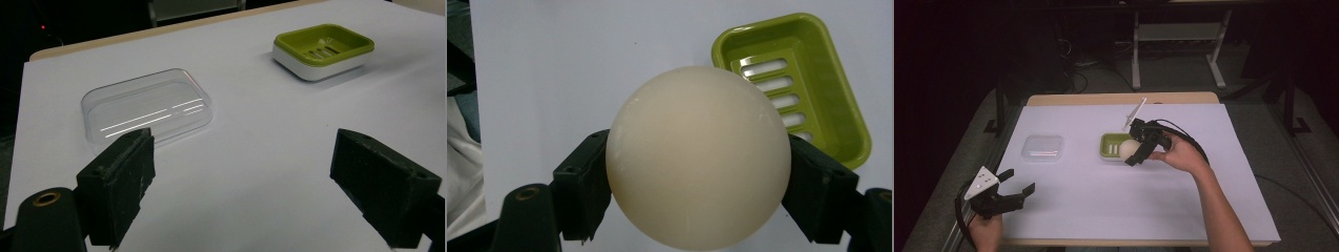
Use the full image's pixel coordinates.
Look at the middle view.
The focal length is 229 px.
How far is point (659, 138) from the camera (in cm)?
7.4
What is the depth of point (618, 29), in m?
0.237
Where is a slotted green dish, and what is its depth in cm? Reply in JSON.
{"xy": [798, 79], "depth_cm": 19.9}
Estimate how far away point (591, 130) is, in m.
0.219
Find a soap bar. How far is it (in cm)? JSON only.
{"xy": [697, 158], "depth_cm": 7.2}
